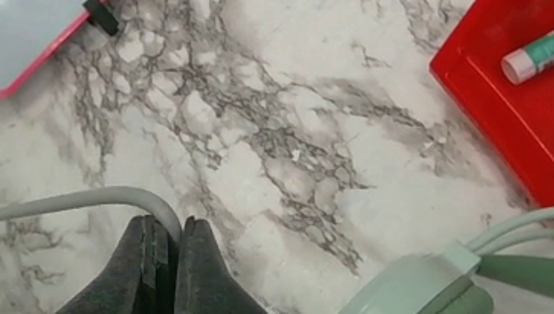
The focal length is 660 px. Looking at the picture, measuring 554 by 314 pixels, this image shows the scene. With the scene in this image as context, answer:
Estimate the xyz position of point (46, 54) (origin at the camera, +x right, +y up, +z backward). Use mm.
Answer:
(-188, 84, -521)

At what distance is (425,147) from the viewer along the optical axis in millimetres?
443

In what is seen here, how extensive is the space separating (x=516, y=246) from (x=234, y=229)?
0.174 m

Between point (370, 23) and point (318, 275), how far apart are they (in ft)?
0.620

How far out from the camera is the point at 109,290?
0.320ft

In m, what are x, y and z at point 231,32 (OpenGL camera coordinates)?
(-0.037, 0.097, -0.516)

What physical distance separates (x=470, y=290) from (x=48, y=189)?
0.319 metres

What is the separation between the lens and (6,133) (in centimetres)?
52.7

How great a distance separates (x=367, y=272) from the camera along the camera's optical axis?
41.7cm

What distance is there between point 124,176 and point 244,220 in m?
0.102

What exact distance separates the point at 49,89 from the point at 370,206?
11.13 inches

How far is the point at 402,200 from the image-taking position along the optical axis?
0.431 meters

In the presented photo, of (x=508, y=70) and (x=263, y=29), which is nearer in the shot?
(x=508, y=70)

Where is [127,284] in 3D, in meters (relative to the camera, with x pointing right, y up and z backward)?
(-0.023, -0.019, -0.099)

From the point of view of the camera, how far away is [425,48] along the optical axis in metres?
0.472

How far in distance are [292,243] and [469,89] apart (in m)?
0.145

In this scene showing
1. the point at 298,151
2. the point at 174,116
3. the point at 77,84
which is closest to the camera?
the point at 298,151

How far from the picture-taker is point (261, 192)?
17.89 inches

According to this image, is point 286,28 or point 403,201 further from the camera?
point 286,28

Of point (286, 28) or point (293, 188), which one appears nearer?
point (293, 188)

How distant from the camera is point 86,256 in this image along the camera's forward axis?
46.5 centimetres

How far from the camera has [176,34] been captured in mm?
529

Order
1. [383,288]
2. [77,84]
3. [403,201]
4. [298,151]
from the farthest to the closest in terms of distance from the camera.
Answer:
[77,84] → [298,151] → [403,201] → [383,288]
